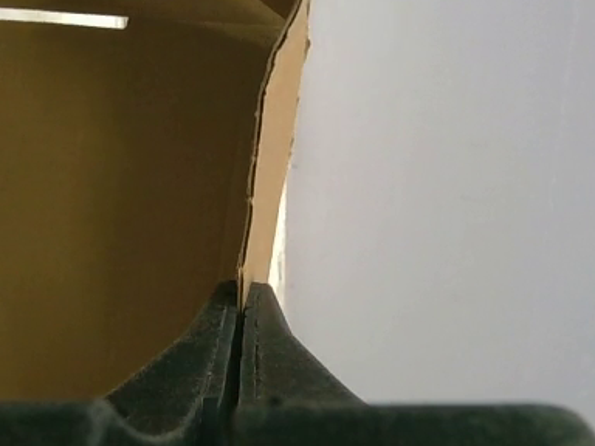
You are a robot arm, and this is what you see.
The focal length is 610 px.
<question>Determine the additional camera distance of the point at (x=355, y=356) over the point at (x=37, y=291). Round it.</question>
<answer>Around 41 centimeters.</answer>
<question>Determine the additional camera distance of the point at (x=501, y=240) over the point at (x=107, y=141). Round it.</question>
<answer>Around 32 centimeters.</answer>
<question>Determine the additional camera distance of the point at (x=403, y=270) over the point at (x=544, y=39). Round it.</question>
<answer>Around 10 centimeters.</answer>
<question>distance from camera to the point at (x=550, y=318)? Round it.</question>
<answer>Around 52 centimeters.</answer>
